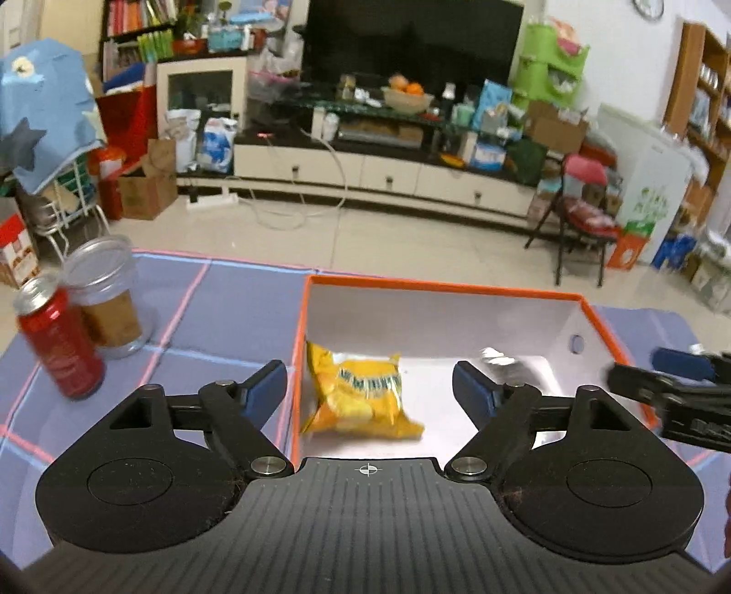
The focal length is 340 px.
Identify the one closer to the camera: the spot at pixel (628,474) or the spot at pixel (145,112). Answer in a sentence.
From the camera's viewpoint, the closer of the spot at pixel (628,474) and the spot at pixel (145,112) is the spot at pixel (628,474).
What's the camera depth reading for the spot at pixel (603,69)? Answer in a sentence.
The camera sees the spot at pixel (603,69) at a depth of 1.406 m.
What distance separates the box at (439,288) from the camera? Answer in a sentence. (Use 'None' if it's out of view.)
From where the picture was taken, the box at (439,288) is about 0.293 m away.
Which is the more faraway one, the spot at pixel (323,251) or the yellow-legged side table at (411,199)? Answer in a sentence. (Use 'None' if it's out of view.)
None
